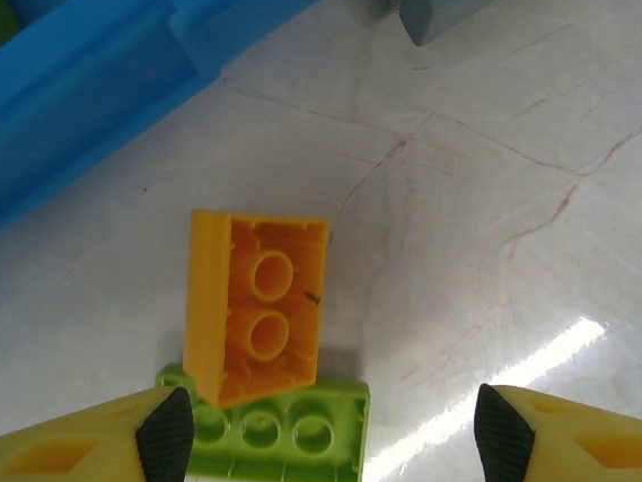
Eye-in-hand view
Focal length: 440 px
Q1. Can you tell me which is farther away, the spot at [64, 130] or the spot at [556, 343]? Use a full sentence.
A1. Comparing the spot at [64, 130] with the spot at [556, 343], the object at greater depth is the spot at [556, 343].

Q2. Can you tell me which is farther away, the spot at [460, 403] or the spot at [18, 87]? Use a full sentence.
A2. Comparing the spot at [460, 403] with the spot at [18, 87], the object at greater depth is the spot at [460, 403].

Q3. What's the distance from my viewpoint to the spot at [1, 243], in m? Use a full sentence.
A3. Measured from the camera, the spot at [1, 243] is 0.143 metres away.

